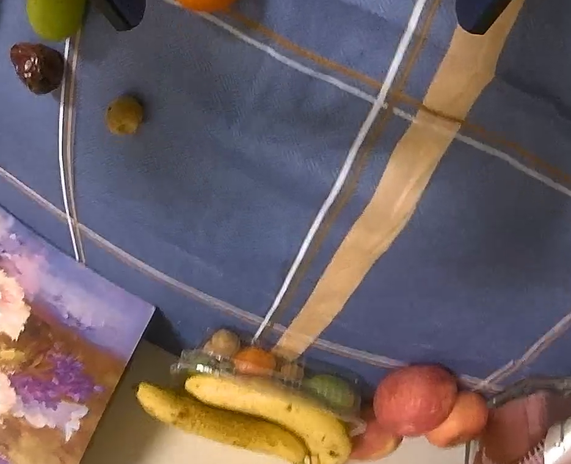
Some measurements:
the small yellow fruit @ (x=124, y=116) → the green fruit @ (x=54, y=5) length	8 cm.
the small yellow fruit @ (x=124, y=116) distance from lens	20 cm.
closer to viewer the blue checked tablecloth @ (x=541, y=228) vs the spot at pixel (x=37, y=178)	The blue checked tablecloth @ (x=541, y=228).
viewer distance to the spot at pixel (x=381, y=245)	23 cm.
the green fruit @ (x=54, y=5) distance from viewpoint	15 cm.
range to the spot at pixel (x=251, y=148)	21 cm.
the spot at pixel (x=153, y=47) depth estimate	18 cm.
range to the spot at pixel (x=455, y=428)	31 cm.
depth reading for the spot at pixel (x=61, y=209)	31 cm.
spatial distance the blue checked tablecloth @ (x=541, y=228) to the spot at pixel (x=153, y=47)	26 cm.
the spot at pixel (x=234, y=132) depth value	21 cm.
